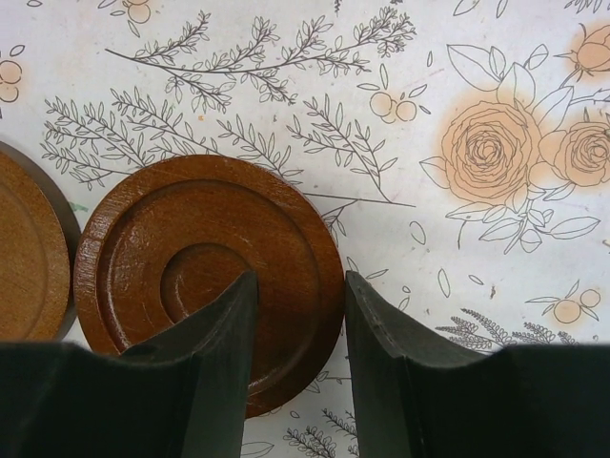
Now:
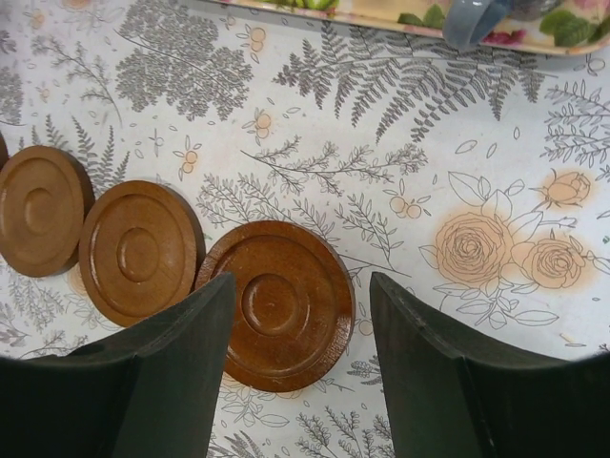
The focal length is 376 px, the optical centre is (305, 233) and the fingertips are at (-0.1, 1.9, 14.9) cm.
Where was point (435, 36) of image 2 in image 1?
out of view
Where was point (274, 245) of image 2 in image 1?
[196, 197]
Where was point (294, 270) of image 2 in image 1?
[240, 229]
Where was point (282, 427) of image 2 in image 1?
[265, 455]
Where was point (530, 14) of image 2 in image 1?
out of view
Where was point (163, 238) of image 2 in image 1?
out of view
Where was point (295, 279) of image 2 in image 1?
[244, 243]
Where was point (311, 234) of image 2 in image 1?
[256, 169]
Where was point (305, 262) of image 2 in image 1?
[254, 214]
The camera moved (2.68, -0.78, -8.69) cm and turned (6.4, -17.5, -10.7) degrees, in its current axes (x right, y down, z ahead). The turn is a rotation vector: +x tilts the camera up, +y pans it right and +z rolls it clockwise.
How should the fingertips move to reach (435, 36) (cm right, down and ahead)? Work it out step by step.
Same point in image 1: out of view, so can't triangulate
Depth by eye ≈ 20.3 cm
Right of the camera = (x − centre x) × depth / focal length = (435 − 305) × 20.3 / 376 = 7.0 cm
Down from the camera = (y − centre y) × depth / focal length = (36 − 233) × 20.3 / 376 = -10.6 cm
Offset = (right, down, depth) − fingertips = (7.0, -10.6, 20.3) − (-0.1, 1.9, 14.9) = (7.1, -12.5, 5.4) cm
Would the fingertips close on that exact spot? no
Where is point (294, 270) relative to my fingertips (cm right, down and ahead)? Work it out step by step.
Same point in image 1: (240, 229)
Lens distortion: small
With the camera's turn undone = (240, 229) rotated by (-6.4, 17.5, 10.7) degrees = (353, 270)
Disparity in x = 353 − 294 = 59 px
Pixels from centre = 353 − 305 = 48 px
Depth = (focal length × move right − pixels from centre × move ahead) / disparity = (376 × 2.68 − 48 × (-8.69)) / 59 = (1007.68 − (-417.12)) / 59 = 1424.8 / 59 = 24.1 cm
Right of the camera = (x − centre x) × depth / focal length = (294 − 305) × 24.1 / 376 = -0.7 cm
Down from the camera = (y − centre y) × depth / focal length = (270 − 233) × 24.1 / 376 = 2.4 cm
Offset = (right, down, depth) − fingertips = (-0.7, 2.4, 24.1) − (-0.1, 1.9, 14.9) = (-0.6, 0.5, 9.2) cm
Would the fingertips close on that exact spot? no
